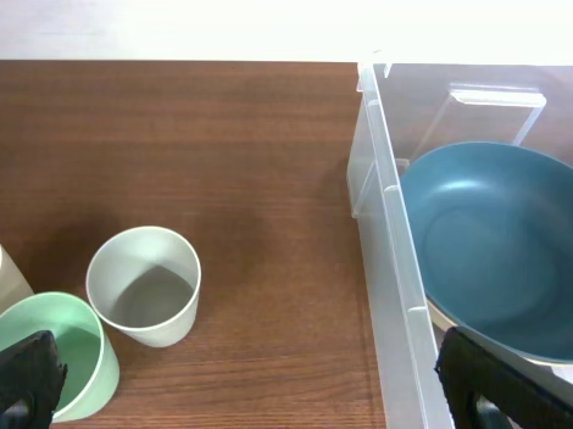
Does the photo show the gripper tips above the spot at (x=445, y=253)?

no

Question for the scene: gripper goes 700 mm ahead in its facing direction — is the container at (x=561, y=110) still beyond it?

no

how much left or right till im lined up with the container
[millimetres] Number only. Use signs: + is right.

294

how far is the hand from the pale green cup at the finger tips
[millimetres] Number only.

230

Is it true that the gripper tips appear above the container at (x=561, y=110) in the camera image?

no

